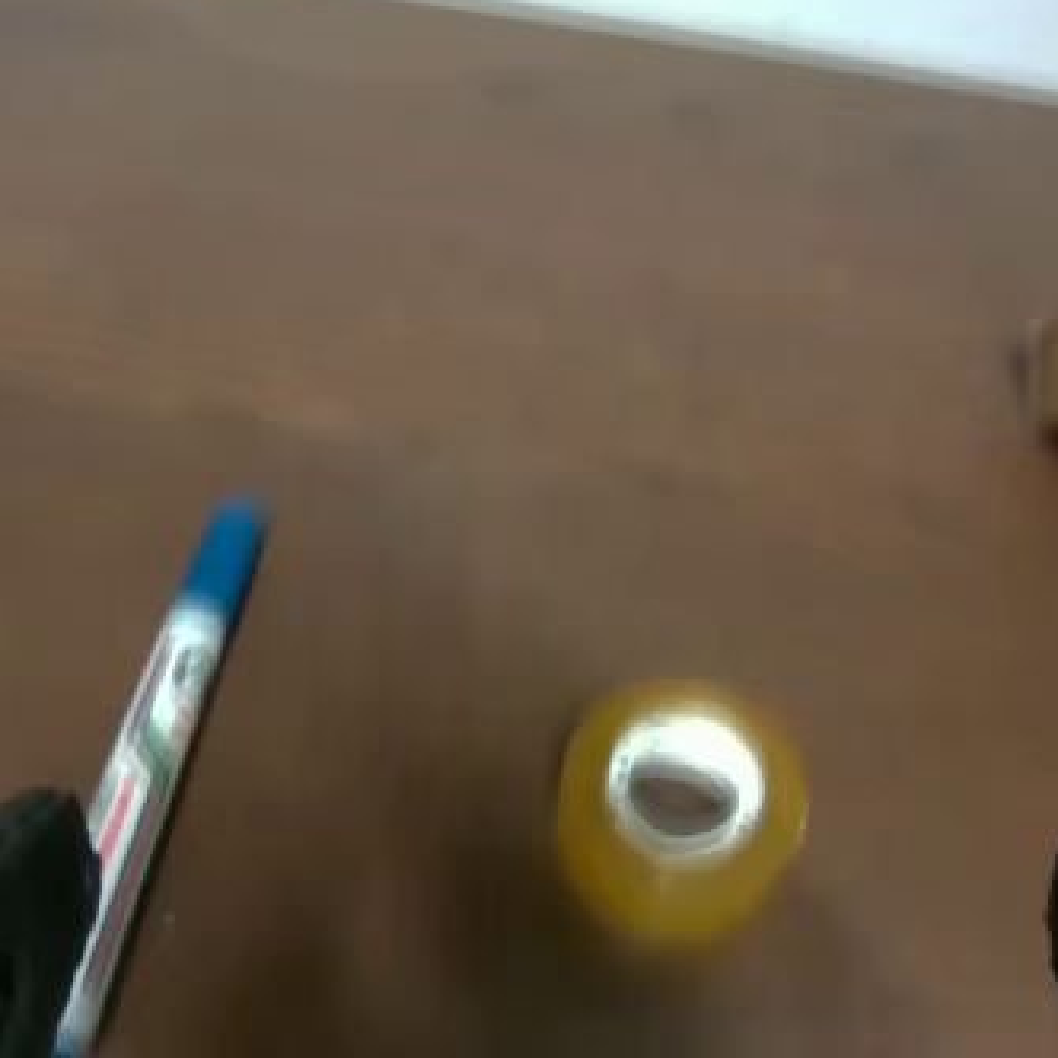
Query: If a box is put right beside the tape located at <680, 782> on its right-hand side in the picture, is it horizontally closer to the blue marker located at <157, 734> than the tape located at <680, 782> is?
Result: no
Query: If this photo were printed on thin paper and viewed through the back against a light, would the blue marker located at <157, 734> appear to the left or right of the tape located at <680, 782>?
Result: right
